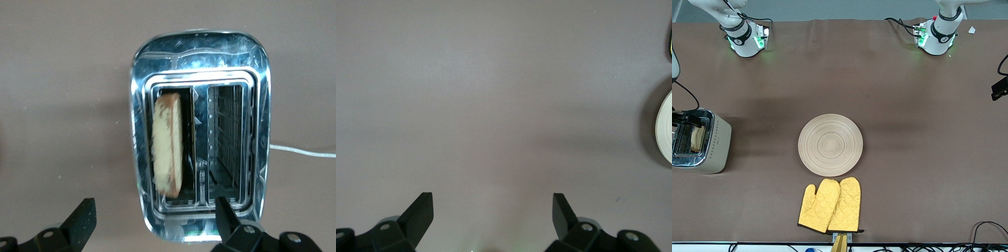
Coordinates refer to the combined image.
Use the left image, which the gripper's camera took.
How far left or right should I steer the arm to line up with the toast at [168, 157]? (in millimetres)
Answer: 11 millimetres to the right or so.
Would a 70 millimetres advance of the TCP along its approach vector fall short of the toast at [168, 157]? True or false?
Answer: false
How far above or below the gripper's pointing line is the toaster at [199, 50] in the wrist camera image? (in millimetres)
Answer: Nudge it 130 millimetres up.
If I want the jaws centered on the toast at [168, 157] vertically in the wrist view, how far up or down do I go? (in millimetres)
Answer: Jog 24 millimetres up.
For alignment with the toaster at [199, 50], would you move the gripper left or right?
Answer: For the toaster at [199, 50], it's right.
Project the fingertip-to-toaster at [199, 50] vector onto the approach axis: how long is it? (in millimetres)
Answer: I'd say 50 millimetres.
